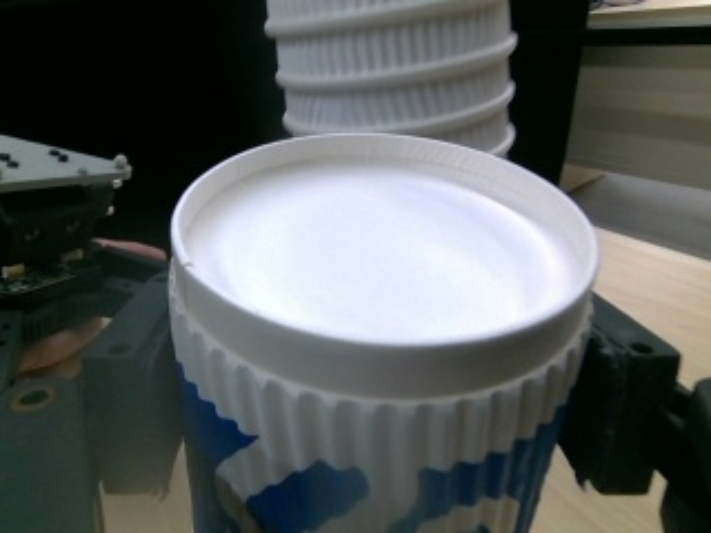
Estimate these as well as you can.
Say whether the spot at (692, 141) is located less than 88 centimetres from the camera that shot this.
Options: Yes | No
No
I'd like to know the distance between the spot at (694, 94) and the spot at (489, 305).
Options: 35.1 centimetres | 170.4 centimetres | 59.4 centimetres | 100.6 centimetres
170.4 centimetres
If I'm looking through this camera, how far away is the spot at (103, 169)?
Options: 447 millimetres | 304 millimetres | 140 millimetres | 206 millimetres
206 millimetres
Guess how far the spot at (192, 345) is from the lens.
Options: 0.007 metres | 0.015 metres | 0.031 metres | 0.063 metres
0.063 metres
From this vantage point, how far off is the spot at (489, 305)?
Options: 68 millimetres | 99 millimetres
68 millimetres
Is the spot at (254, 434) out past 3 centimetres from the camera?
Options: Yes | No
Yes
